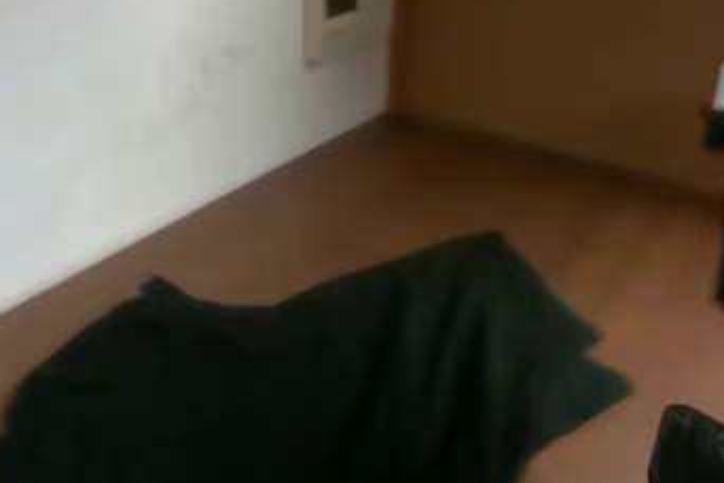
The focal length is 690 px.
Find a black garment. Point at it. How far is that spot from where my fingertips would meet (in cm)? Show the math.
Where the fingertips would meet: pixel (317, 446), depth ≈ 9.5 cm
Black garment: pixel (295, 441), depth ≈ 53.5 cm
Forward = object depth − fingertip depth = 53.5 − 9.5 = 44.0 cm
Right of the fingertips ≈ -2.1 cm
Down from the fingertips ≈ 15.2 cm
Total distance = √(forward² + right² + down²) = √(44.0² + (-2.1)² + 15.2²) = 46.6 cm
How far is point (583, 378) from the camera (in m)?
0.608
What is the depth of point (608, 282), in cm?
73.7
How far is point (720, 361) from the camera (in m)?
0.633
